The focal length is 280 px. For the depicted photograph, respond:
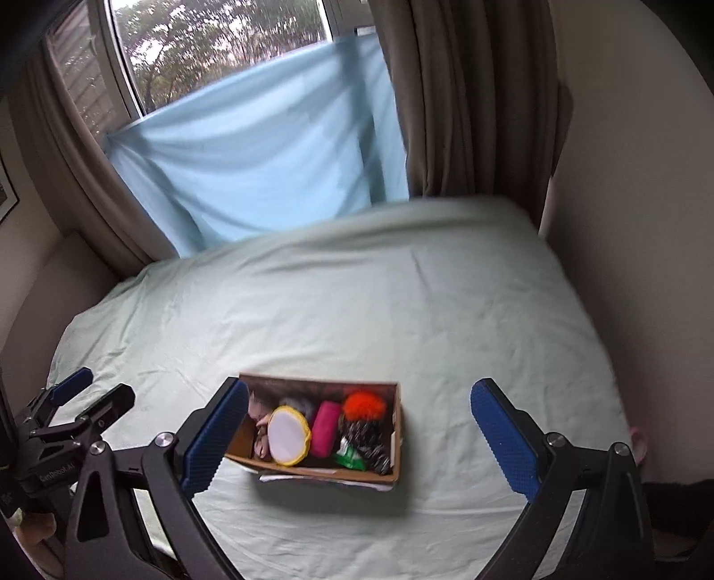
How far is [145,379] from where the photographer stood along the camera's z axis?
0.612 metres

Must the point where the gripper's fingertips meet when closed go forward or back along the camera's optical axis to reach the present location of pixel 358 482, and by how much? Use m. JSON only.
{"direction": "forward", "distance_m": 0.200}

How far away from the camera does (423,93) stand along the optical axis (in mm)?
545

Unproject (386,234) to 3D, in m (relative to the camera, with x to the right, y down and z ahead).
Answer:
(0.085, -0.189, 0.737)

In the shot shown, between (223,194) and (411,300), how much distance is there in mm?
846

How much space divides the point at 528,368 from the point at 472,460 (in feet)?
0.687

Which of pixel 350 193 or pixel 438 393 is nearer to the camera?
pixel 438 393

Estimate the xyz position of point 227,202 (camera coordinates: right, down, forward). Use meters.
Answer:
(-0.517, -0.409, 0.974)

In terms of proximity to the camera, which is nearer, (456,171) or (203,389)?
(203,389)

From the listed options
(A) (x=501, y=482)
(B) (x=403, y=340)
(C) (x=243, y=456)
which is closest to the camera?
(A) (x=501, y=482)

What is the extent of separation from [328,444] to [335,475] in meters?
0.071

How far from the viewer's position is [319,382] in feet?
1.428

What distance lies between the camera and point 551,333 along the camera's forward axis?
473 millimetres

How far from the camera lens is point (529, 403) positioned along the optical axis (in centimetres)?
41.0

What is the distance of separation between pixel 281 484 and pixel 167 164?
3.764 feet

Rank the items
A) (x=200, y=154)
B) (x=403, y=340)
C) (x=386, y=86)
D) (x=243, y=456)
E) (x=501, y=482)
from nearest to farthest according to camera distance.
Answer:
1. (x=501, y=482)
2. (x=243, y=456)
3. (x=403, y=340)
4. (x=386, y=86)
5. (x=200, y=154)

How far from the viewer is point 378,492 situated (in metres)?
0.380

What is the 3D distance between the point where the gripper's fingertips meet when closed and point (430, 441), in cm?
37.6

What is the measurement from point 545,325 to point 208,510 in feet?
2.649

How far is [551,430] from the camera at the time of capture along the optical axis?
1.195 ft

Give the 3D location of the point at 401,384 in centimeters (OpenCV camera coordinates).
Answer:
(8.7, 15.1, 49.9)

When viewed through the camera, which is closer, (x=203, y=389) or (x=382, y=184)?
(x=203, y=389)

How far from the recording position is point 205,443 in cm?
7.5

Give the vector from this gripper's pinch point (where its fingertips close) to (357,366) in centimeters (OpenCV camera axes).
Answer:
(0.2, 8.9, 41.1)

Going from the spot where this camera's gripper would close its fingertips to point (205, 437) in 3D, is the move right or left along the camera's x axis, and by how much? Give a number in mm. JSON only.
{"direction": "left", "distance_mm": 53}

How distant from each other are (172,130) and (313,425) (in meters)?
1.083

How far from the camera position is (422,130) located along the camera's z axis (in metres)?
0.635
